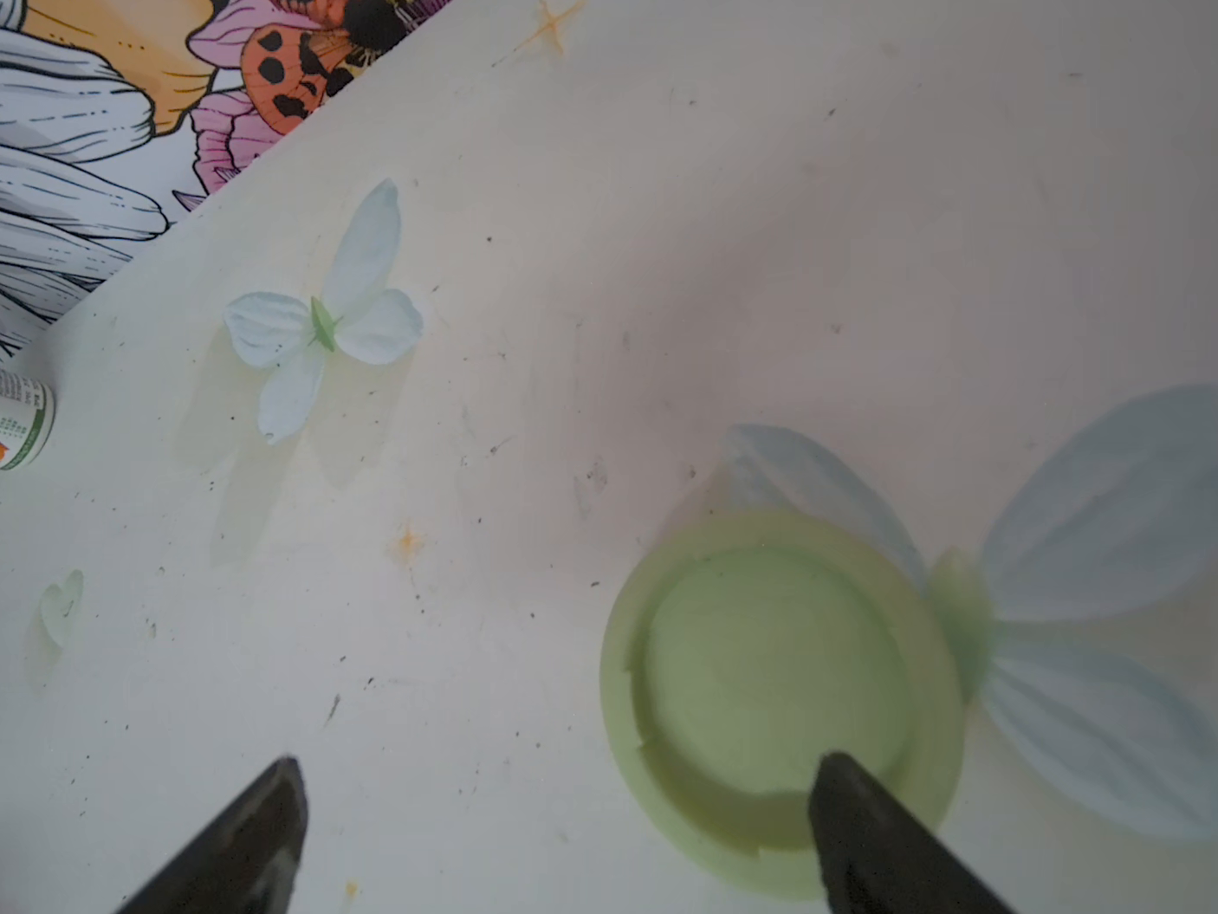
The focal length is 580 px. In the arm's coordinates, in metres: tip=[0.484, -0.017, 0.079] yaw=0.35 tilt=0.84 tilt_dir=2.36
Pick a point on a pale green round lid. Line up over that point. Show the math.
Pale green round lid: pixel (775, 691)
Where the gripper would land: (665, 727)
Error right in the picture ≈ 0.027 m
Error up in the picture ≈ 0.009 m
Picture right, in the arm's axes = (cos(yaw), sin(yaw)) = (cos(0.35), sin(0.35)) = (0.939, 0.343)
Picture up, in the arm's axes = (-sin(yaw), cos(yaw)) = (-0.343, 0.939)
Move = error right * picture right + error up * picture up = 0.027 * (0.939, 0.343) + 0.009 * (-0.343, 0.939) = (0.022, 0.018) m
Goal = tip + move = (0.484, -0.017) + (0.022, 0.018) = (0.506, 0.001) m
Distance to move = sqrt(0.022^2 + 0.018^2) = 0.028 m
Lined up to begin with (within 0.02 m)? 0.028 >= 0.02, so no
